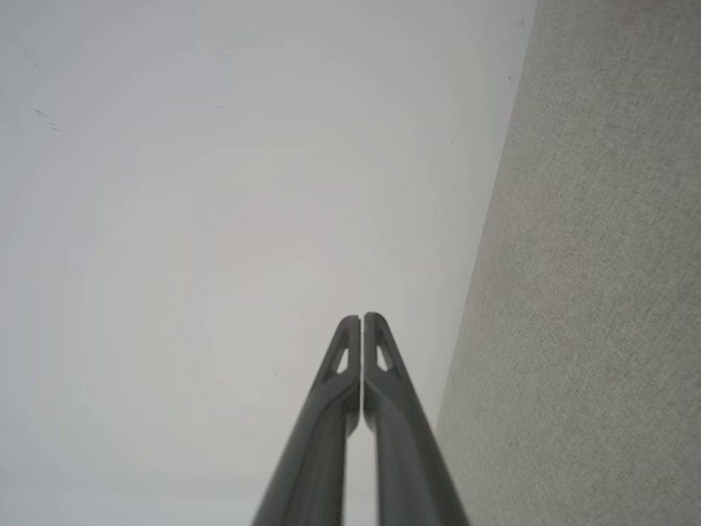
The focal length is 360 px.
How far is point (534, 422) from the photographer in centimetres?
26.1

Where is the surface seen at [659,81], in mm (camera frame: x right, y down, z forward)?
(146, -86, 162)

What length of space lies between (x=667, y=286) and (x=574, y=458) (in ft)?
0.409

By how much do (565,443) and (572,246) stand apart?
0.125 m

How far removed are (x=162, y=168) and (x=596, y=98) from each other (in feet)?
1.682

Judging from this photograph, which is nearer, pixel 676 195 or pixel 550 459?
pixel 676 195

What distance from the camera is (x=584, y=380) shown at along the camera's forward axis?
20.8cm

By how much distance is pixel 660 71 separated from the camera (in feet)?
0.530

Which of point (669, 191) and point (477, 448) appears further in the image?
point (477, 448)

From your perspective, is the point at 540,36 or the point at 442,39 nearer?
the point at 540,36

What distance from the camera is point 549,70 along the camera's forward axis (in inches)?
10.76

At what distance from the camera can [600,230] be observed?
0.657 ft

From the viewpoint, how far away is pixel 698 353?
14.0cm

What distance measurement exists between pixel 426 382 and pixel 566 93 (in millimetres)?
588

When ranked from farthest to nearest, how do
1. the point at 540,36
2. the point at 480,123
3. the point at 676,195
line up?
1. the point at 480,123
2. the point at 540,36
3. the point at 676,195

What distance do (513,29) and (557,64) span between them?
0.879 ft

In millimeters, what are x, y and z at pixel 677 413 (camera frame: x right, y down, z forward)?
(141, 65, 148)

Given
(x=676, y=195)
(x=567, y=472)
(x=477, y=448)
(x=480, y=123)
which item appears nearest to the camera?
(x=676, y=195)

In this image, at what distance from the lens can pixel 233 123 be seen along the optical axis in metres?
0.492

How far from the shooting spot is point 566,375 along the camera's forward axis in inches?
8.93

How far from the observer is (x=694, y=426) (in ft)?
0.464

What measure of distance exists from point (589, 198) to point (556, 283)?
60mm

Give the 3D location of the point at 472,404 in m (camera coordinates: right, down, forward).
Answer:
(0.137, 0.159, 0.402)
